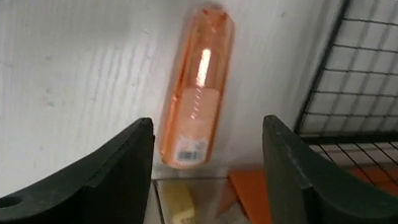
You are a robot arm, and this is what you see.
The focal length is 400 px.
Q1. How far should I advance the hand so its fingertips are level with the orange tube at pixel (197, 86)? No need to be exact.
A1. Roughly 4 cm.

